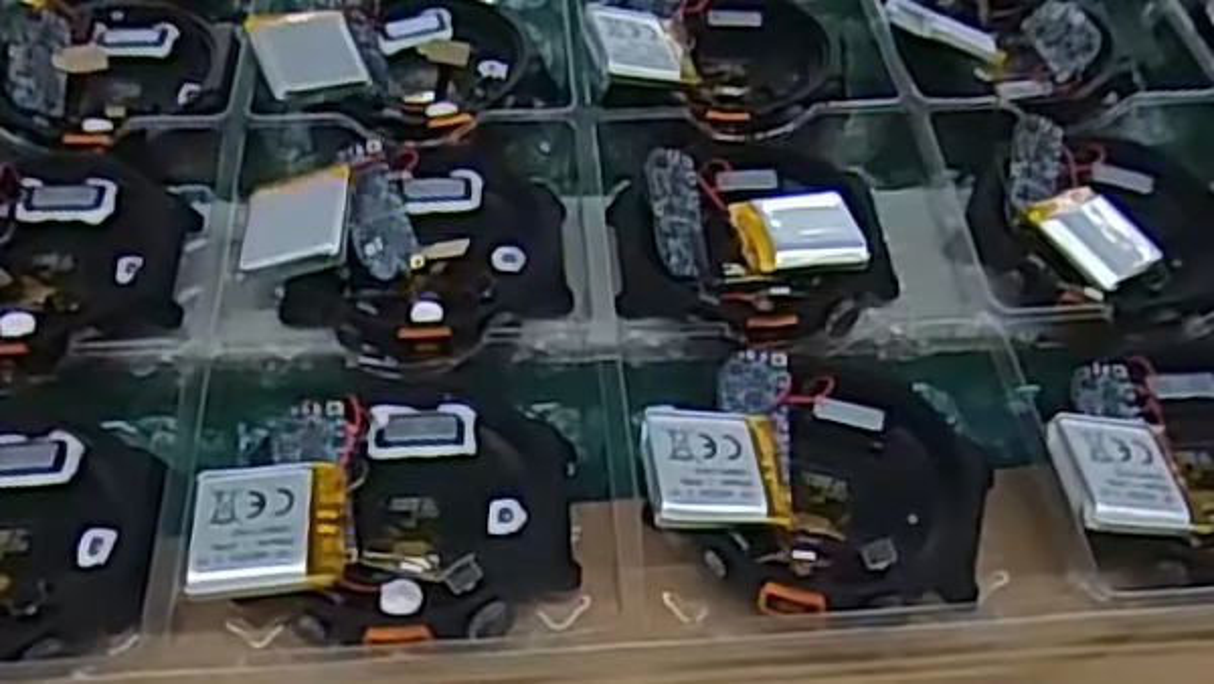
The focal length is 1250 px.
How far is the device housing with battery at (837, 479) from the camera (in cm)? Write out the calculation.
Opposite edges: (643, 474), (993, 474)
Physical span ≈ 5.8 cm
Span in pixels = 993 - 643 = 350 px
Distance from the camera = focal length × physical span / span in pixels = 1250 × 5.8 / 350 = 20.7 cm
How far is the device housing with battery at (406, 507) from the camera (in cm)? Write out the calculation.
Opposite edges: (190, 525), (570, 515)
Physical span ≈ 6.2 cm
Span in pixels = √((570 - 190)² + (525 - 515)²) = 380 px
Distance from the camera = focal length × physical span / span in pixels = 1250 × 6.2 / 380 = 20.4 cm
